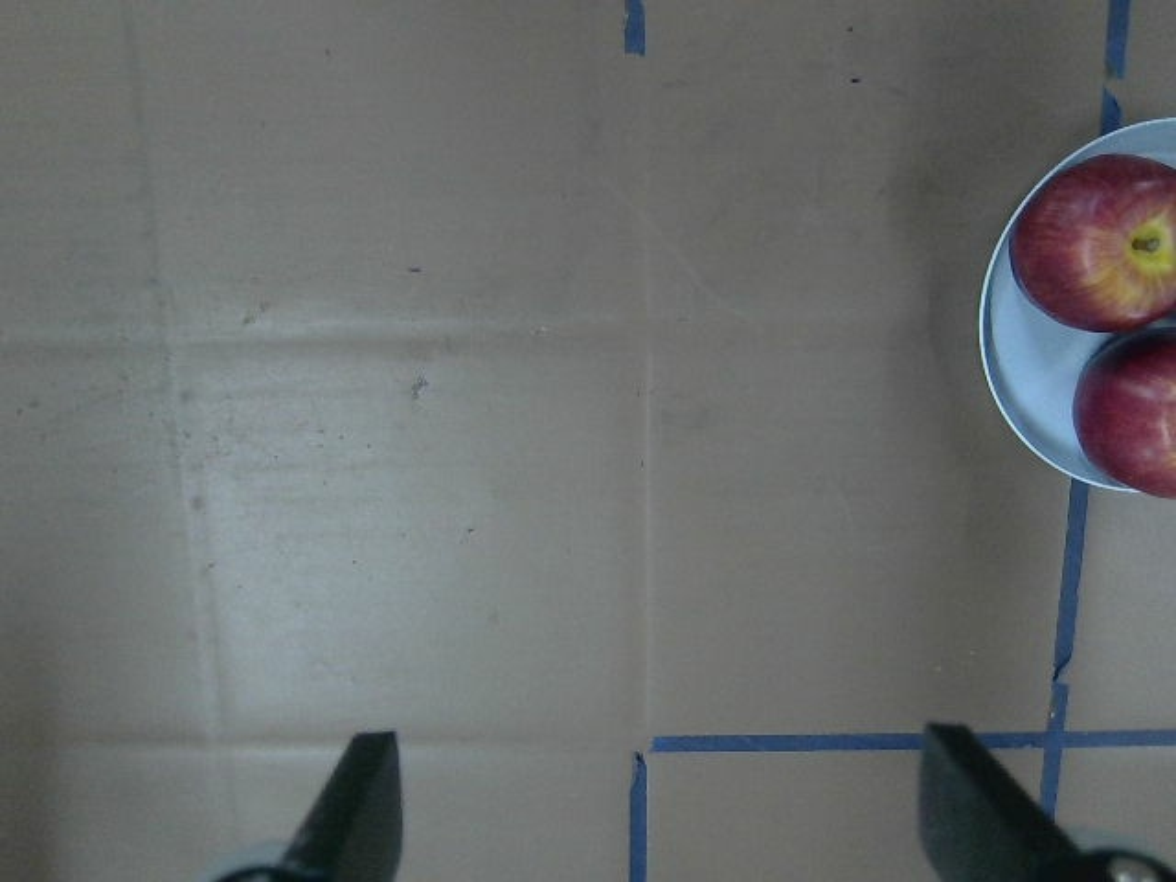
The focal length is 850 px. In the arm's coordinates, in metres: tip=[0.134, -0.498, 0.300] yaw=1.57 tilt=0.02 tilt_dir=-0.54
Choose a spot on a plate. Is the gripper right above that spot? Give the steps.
Plate: at (1035, 357)
Spot straight below the gripper: (624, 482)
Error right in the image ≈ 0.212 m
Error up in the image ≈ 0.063 m
Image right, in the arm's axes = (cos(yaw), sin(yaw)) = (cos(1.57), sin(1.57)) = (0.001, 1.000)
Image up, in the arm's axes = (-sin(yaw), cos(yaw)) = (-1.000, 0.001)
Move = error right × image right + error up × image up = 0.212 × (0.001, 1.000) + 0.063 × (-1.000, 0.001) = (-0.063, 0.212) m
Goal = tip + move = (0.134, -0.498) + (-0.063, 0.212) = (0.071, -0.286) m
Distance to move = √((-0.063)² + 0.212²) = 0.221 m
Lined up (within 0.02 m)? 0.221 ≥ 0.02, so no
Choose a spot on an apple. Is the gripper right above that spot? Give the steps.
Apple: at (1092, 248)
Spot straight below the gripper: (624, 482)
Error right in the image ≈ 0.202 m
Error up in the image ≈ 0.111 m
Image right, in the arm's axes = (cos(yaw), sin(yaw)) = (cos(1.57), sin(1.57)) = (0.001, 1.000)
Image up, in the arm's axes = (-sin(yaw), cos(yaw)) = (-1.000, 0.001)
Move = error right × image right + error up × image up = 0.202 × (0.001, 1.000) + 0.111 × (-1.000, 0.001) = (-0.111, 0.202) m
Goal = tip + move = (0.134, -0.498) + (-0.111, 0.202) = (0.023, -0.296) m
Distance to move = √((-0.111)² + 0.202²) = 0.230 m
Lined up (within 0.02 m)? 0.230 ≥ 0.02, so no
